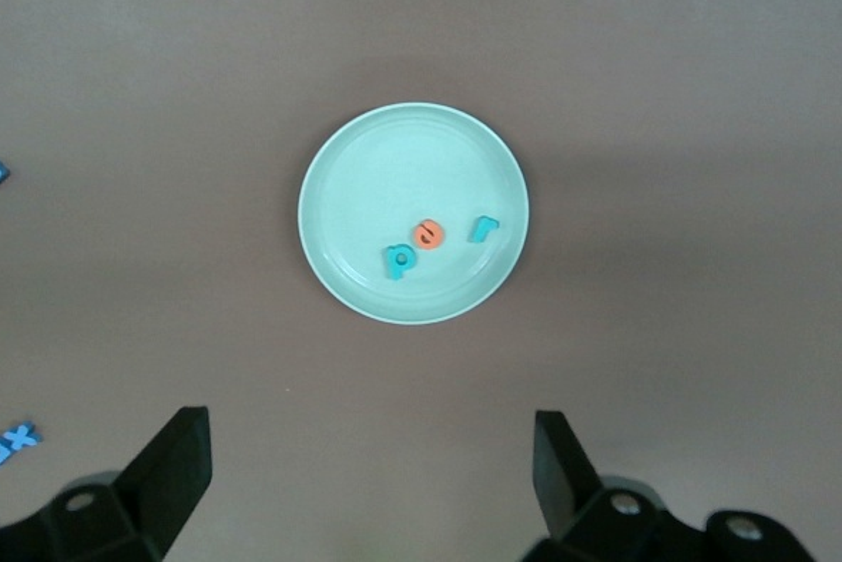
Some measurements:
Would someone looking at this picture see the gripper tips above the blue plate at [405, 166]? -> no
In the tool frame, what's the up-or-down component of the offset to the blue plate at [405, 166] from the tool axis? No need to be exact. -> up 71 mm
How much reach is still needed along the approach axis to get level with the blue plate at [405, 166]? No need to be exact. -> approx. 329 mm
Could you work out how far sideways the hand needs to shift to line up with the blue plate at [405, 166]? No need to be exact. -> right 6 mm
